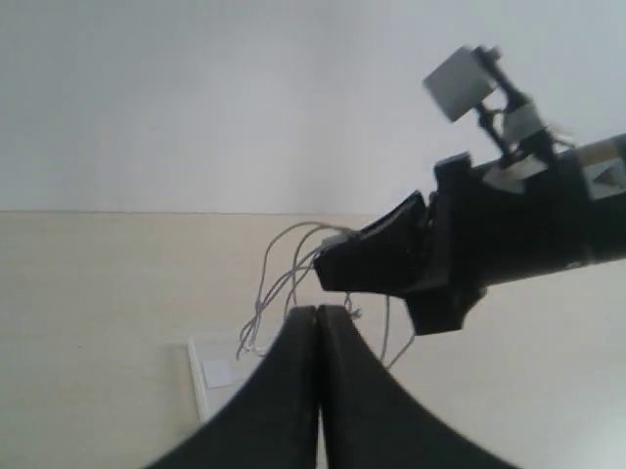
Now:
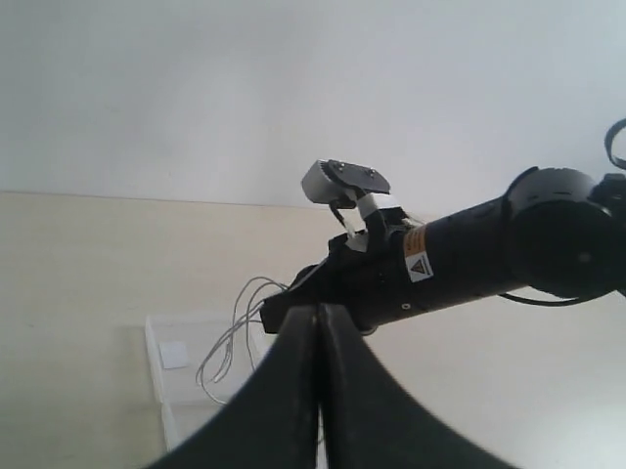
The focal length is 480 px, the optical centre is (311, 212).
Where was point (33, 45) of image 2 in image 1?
[73, 71]
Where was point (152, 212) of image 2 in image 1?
[191, 227]
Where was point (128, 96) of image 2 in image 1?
[165, 114]
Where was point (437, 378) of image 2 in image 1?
[487, 394]
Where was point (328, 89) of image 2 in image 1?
[362, 96]
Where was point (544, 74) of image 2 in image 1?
[591, 67]
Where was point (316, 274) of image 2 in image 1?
moved
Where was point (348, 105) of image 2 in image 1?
[384, 110]
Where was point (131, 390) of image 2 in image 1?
[176, 410]
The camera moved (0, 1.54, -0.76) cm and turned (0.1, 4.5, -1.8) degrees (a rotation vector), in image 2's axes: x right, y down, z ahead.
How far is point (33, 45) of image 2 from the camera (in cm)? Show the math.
Same point in image 1: (73, 71)
Lens distortion: small
With the camera's turn undone = (73, 71) rotated by (-0.1, -4.5, 1.8) degrees = (29, 57)
Parallax in y = 57 - 45 = 12 px
Pixels from centre = 57 - 212 = -155 px
Depth = (focal length · move down - pixels from centre · move ahead) / parallax = (480 · 1.54 - (-155) · (-0.76)) / 12 = (739.2 - 117.8) / 12 = 621.4 / 12 = 51.8 cm
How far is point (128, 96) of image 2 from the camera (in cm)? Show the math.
Same point in image 1: (165, 114)
Lens distortion: small
With the camera's turn undone = (165, 114) rotated by (-0.1, -4.5, 1.8) degrees = (126, 107)
Parallax in y = 107 - 96 = 11 px
Pixels from centre = 107 - 212 = -105 px
Depth = (focal length · move down - pixels from centre · move ahead) / parallax = (480 · 1.54 - (-105) · (-0.76)) / 11 = (739.2 - 79.8) / 11 = 659.4 / 11 = 59.9 cm
